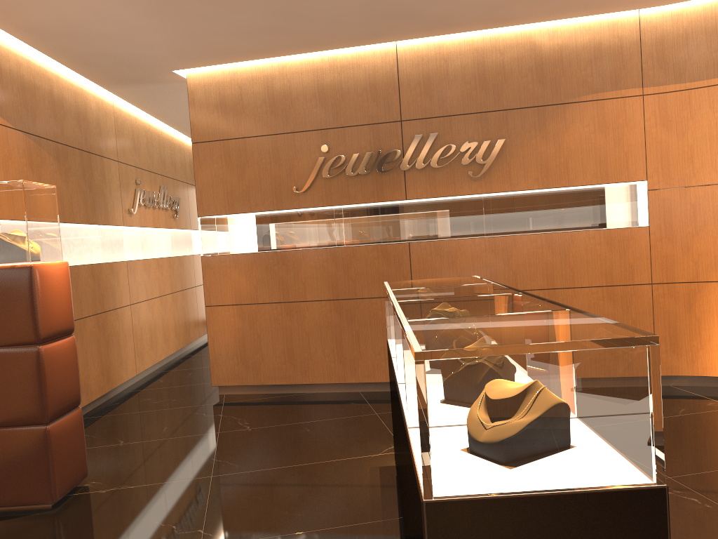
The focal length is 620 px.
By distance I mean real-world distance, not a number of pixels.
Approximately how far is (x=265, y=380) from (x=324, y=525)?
10.2ft

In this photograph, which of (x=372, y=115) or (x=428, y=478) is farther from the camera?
(x=372, y=115)

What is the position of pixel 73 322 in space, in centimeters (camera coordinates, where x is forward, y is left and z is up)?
(414, 190, -35)

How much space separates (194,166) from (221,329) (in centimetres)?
168

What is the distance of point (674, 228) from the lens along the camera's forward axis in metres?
5.47

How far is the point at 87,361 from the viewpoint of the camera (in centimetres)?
606

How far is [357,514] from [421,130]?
3642mm

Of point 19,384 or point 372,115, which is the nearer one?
point 19,384

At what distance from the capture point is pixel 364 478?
394 centimetres

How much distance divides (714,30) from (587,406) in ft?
16.4

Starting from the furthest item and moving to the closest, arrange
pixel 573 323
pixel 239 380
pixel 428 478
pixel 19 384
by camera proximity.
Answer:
1. pixel 239 380
2. pixel 19 384
3. pixel 573 323
4. pixel 428 478

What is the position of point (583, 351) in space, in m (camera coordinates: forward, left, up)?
(1.52, -0.55, -0.20)

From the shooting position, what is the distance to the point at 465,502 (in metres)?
1.54

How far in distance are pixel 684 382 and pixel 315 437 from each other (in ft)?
11.0

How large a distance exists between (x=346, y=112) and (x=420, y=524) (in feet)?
15.9

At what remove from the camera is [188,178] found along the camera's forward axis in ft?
32.9

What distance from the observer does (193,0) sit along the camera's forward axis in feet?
14.7

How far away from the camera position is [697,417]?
4682mm

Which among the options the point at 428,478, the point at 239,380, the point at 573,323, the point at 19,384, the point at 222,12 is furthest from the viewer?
the point at 239,380

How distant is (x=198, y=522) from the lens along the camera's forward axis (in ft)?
11.4

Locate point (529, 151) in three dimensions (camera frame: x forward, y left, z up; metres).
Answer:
(5.68, -1.55, 1.07)

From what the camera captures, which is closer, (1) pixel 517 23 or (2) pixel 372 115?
(1) pixel 517 23

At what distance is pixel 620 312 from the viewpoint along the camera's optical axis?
18.4 feet
